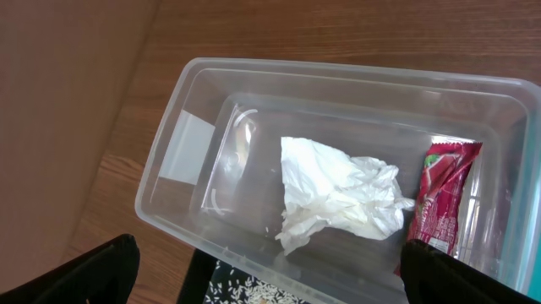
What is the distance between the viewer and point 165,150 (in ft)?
1.01

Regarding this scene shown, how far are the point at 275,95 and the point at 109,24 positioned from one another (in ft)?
1.18

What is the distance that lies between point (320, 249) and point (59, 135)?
444 mm

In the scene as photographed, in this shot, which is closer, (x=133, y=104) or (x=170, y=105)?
(x=170, y=105)

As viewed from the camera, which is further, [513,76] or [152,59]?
[152,59]

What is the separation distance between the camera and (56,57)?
419 millimetres

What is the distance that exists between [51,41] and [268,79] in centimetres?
36.2

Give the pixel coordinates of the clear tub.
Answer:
[187,144]

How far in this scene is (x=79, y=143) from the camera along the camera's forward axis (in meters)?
0.47

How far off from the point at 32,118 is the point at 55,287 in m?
0.47

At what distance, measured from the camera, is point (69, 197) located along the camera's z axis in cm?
47.0

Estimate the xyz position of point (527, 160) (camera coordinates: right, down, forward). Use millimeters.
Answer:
(160, 5, 170)

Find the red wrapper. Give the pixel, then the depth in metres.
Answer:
(439, 198), 0.249 metres

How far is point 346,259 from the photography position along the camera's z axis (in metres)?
0.29

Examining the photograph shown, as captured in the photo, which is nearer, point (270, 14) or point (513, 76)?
point (513, 76)

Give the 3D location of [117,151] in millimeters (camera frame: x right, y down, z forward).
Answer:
(-275, -3, 488)

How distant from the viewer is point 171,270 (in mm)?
380

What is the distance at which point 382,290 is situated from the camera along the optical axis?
267 millimetres

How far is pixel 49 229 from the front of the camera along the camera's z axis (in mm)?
452

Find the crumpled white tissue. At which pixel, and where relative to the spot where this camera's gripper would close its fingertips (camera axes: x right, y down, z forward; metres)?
(339,194), offset (0.068, 0.007, 0.177)
